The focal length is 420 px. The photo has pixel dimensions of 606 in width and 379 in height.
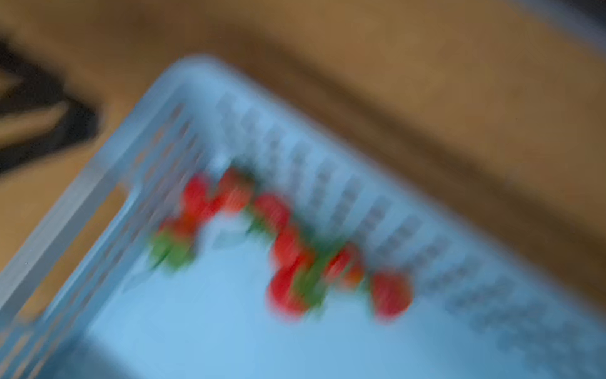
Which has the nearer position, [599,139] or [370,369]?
[370,369]

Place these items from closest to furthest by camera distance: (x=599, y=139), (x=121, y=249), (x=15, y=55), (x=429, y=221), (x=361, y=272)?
(x=15, y=55)
(x=429, y=221)
(x=121, y=249)
(x=361, y=272)
(x=599, y=139)

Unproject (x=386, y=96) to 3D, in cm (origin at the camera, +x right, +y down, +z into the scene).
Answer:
(5.3, -5.7, 30.8)

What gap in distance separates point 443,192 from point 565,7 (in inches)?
6.27

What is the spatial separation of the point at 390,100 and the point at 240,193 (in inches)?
4.76

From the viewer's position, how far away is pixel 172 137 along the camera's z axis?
217mm

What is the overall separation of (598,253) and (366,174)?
0.175m

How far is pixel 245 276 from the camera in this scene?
254 mm

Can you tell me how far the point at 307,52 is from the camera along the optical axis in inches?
12.40

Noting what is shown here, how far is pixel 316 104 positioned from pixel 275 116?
106mm

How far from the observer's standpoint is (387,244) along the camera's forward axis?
23.4 centimetres

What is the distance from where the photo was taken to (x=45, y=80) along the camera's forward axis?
0.142 metres

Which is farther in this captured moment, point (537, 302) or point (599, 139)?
point (599, 139)

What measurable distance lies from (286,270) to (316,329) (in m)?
0.037

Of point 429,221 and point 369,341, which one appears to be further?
point 369,341

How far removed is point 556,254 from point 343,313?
5.19 inches

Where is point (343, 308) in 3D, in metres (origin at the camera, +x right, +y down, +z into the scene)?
(0.023, 0.067, 0.254)

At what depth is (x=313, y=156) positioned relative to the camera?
0.206 m

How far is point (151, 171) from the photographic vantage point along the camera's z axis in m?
0.214

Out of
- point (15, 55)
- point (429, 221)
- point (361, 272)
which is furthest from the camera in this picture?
point (361, 272)

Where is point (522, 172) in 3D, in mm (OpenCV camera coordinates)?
(134, -8, 298)

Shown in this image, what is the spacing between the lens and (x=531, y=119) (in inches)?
12.27

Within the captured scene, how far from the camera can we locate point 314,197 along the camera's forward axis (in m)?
0.239
